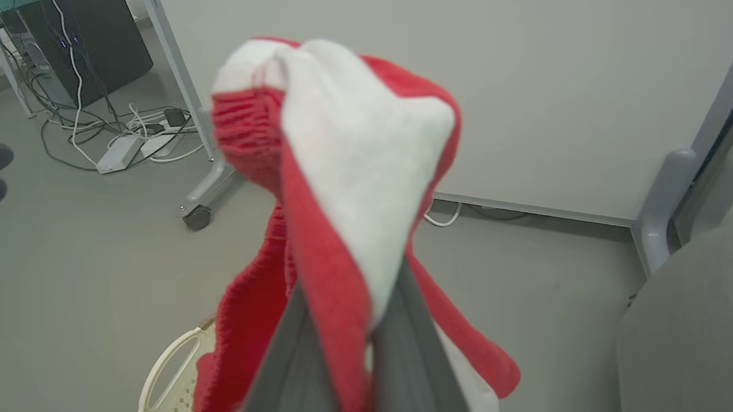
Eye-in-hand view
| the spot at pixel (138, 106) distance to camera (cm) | 148.5 |
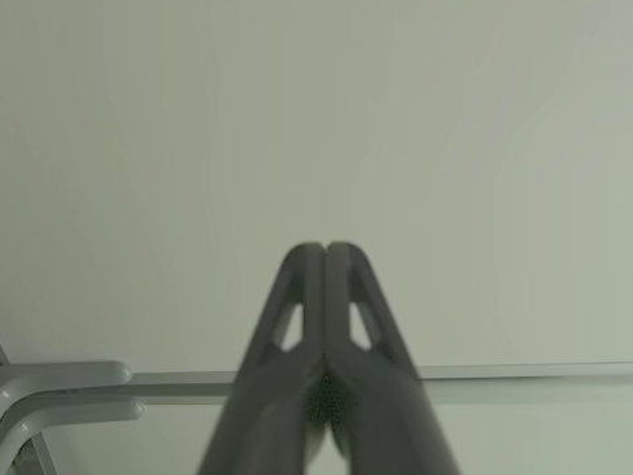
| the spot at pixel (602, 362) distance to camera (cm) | 86.8 |
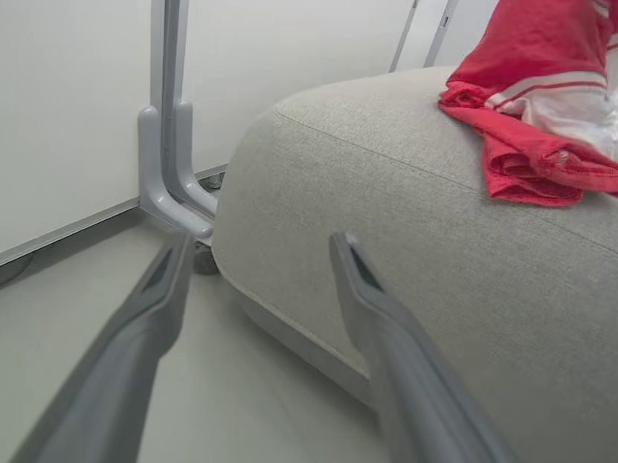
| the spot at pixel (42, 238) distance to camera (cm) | 49.2 |
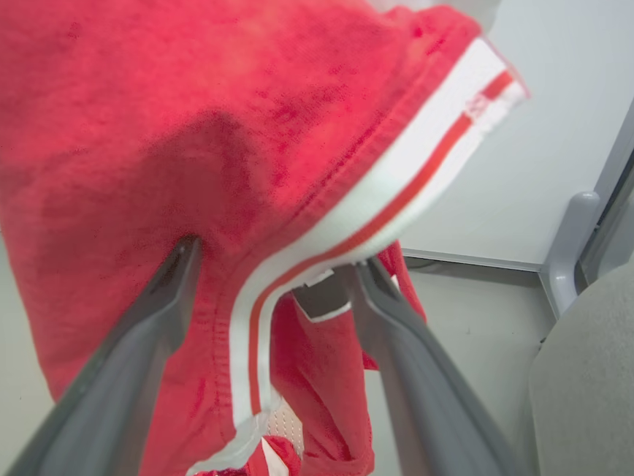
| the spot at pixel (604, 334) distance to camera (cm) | 34.7 |
